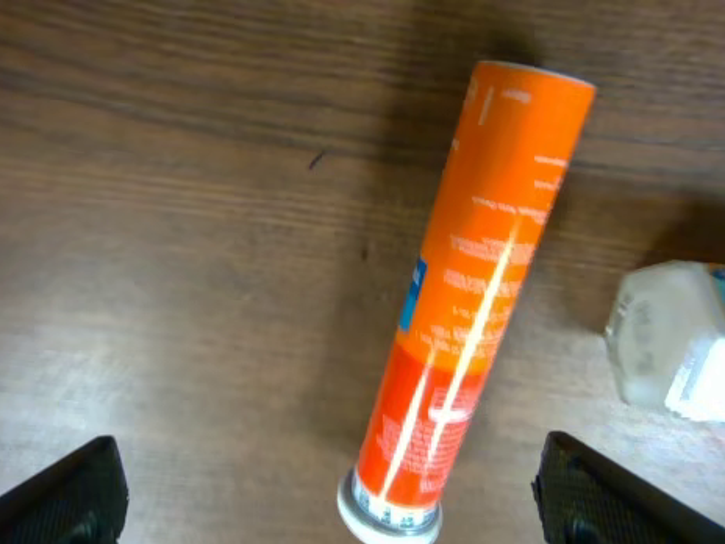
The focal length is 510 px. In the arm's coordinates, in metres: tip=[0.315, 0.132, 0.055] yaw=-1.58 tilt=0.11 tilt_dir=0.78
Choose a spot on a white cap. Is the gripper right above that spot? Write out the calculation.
White cap: pixel (367, 530)
Going straight down, the gripper lands at: (351, 308)
Offset right in the picture ≈ 0.009 m
Offset up in the picture ≈ -0.058 m
Picture right, in the arm's axes = (cos(yaw), sin(yaw)) = (cos(-1.58), sin(-1.58)) = (-0.009, -1.000)
Picture up, in the arm's axes = (-sin(yaw), cos(yaw)) = (1.000, -0.009)
Move = offset right * picture right + offset up * picture up = 0.009 * (-0.009, -1.000) + (-0.058) * (1.000, -0.009) = (-0.058, -0.008) m
Target = tip + move = (0.315, 0.132) + (-0.058, -0.008) = (0.257, 0.124) m
Distance to move = sqrt((-0.058)^2 + (-0.008)^2) = 0.059 m
Lined up (within 0.02 m)? 0.059 >= 0.02, so no
